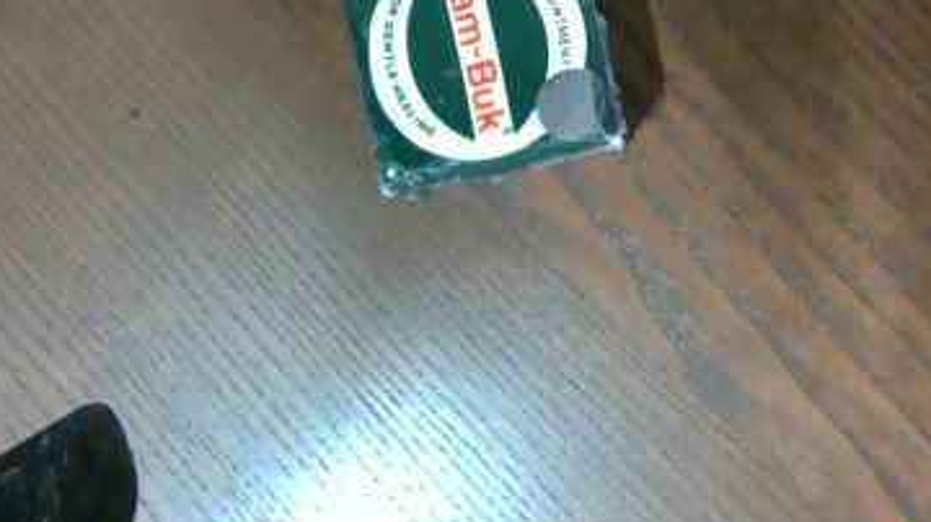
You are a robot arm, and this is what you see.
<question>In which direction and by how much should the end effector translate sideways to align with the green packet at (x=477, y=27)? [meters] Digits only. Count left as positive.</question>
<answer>0.015</answer>
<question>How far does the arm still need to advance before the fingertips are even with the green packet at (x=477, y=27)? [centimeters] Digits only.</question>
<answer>13.3</answer>
